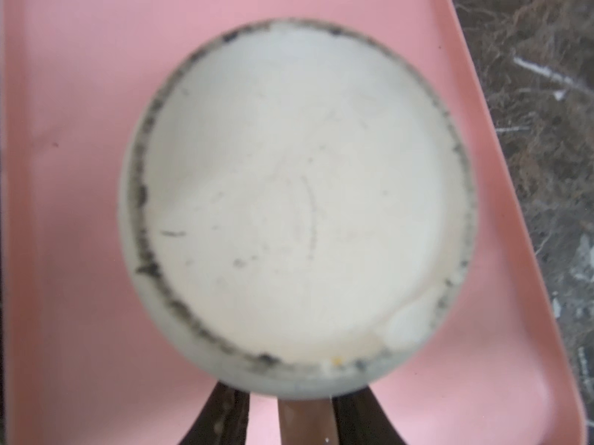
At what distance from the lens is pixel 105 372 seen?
117 millimetres

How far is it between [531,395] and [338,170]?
0.613 ft

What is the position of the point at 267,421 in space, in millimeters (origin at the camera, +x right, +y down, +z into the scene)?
(-15, 93, 124)

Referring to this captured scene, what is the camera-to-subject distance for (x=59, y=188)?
0.128m

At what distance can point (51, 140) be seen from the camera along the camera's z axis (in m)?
0.131

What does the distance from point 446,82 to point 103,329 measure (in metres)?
0.247

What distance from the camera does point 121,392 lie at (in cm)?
11.7

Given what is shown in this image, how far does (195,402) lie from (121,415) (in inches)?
1.32

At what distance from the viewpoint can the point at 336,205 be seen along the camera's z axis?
2.28 inches

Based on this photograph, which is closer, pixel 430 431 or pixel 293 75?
pixel 293 75

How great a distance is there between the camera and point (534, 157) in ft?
0.584

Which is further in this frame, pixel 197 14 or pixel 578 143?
pixel 578 143

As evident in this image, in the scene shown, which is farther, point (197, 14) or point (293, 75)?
point (197, 14)

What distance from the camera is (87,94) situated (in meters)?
0.138

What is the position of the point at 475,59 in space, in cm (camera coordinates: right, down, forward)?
(13.0, -11.1, 18.5)

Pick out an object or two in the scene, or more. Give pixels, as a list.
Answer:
- mug (296,192)

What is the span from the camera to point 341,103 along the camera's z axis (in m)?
0.062

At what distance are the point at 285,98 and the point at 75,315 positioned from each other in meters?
0.141
